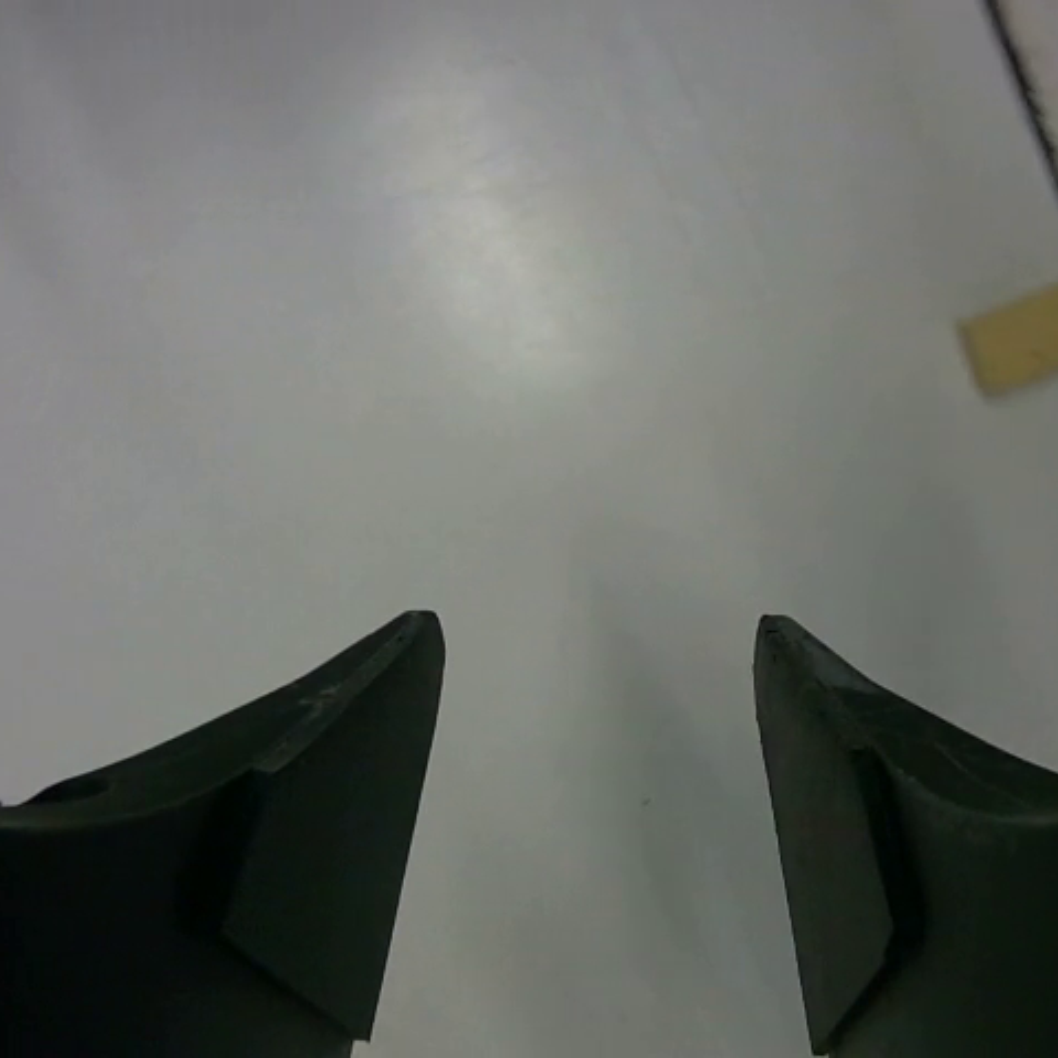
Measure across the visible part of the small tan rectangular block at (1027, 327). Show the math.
Physical size ~ 2.4 cm
Opposite edges: (1016, 299), (1046, 375)
Apparent size = sqrt((1046 - 1016)**2 + (375 - 299)**2) = 82 px
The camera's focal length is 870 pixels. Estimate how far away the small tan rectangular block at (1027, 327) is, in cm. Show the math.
Depth = focal length * physical size / apparent size = 870 * 2.4 / 82 = 25.5 cm
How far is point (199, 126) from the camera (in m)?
0.249
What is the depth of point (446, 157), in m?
0.248
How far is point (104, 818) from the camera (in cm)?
6.3
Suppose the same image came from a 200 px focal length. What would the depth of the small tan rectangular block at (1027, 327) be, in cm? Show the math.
Depth = focal length * physical size / apparent size = 200 * 2.4 / 82 = 5.9 cm
